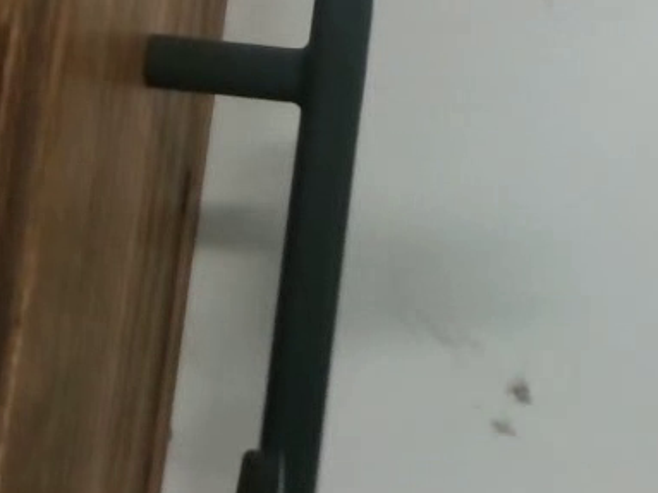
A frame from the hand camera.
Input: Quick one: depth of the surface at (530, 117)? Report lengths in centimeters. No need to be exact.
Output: 33 centimeters
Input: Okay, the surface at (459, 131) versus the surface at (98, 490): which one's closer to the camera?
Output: the surface at (98, 490)
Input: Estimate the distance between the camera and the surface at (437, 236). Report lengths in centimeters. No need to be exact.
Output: 33 centimeters
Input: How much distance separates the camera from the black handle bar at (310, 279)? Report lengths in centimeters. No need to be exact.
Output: 25 centimeters
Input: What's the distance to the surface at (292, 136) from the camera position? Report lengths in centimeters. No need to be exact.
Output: 34 centimeters
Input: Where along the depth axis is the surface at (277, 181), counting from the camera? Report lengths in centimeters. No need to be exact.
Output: 34 centimeters
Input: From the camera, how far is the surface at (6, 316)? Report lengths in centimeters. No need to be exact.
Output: 20 centimeters
